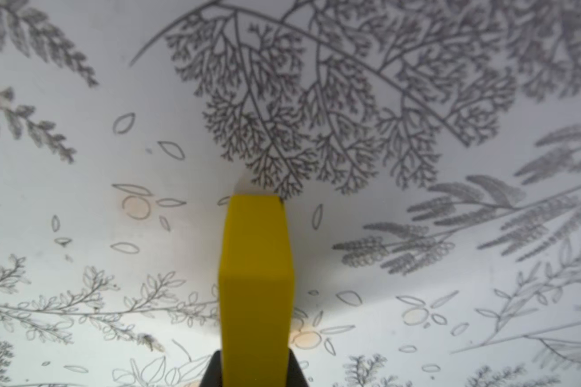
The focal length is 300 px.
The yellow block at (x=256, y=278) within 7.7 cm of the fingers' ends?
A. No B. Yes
B
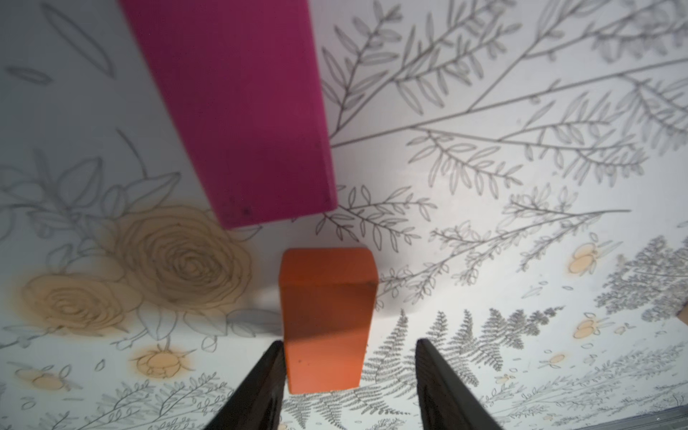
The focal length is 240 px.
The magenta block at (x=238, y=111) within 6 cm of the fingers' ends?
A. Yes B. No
B
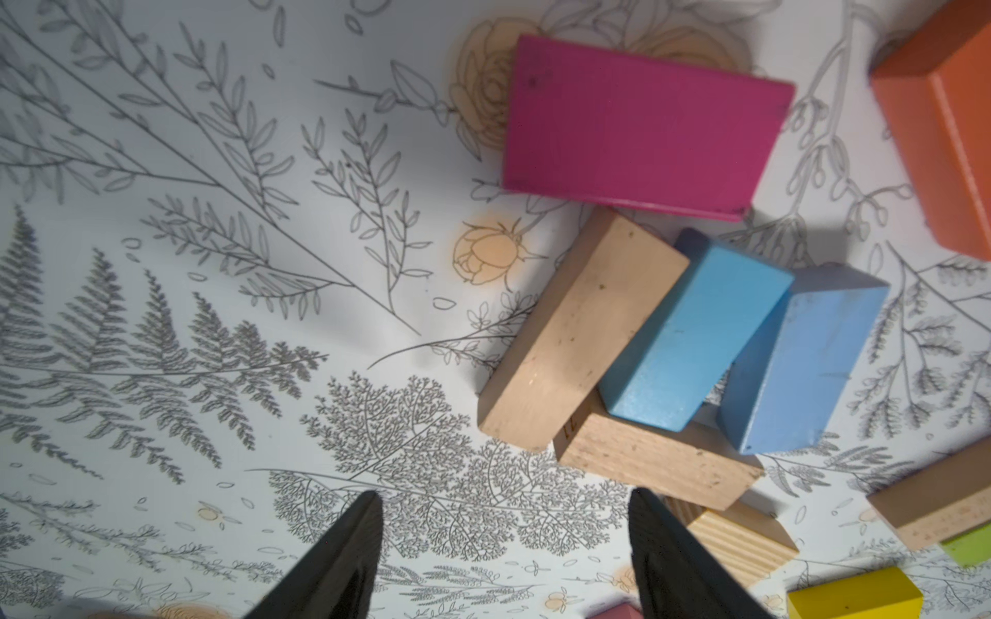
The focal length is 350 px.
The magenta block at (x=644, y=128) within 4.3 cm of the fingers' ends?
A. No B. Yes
A
